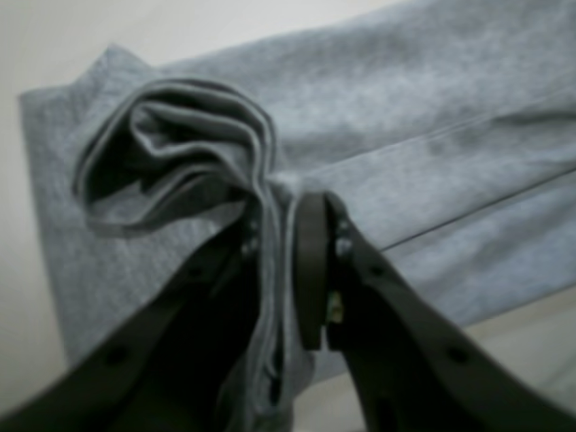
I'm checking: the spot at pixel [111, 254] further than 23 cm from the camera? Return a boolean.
False

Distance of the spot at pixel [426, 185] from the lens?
18.6 cm.

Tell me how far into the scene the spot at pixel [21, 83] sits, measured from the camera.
18.0 cm.

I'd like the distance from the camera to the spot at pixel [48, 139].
17.7 cm.

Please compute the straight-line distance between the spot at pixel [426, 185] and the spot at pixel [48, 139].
18.6 cm.

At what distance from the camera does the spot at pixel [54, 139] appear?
17.7 cm.

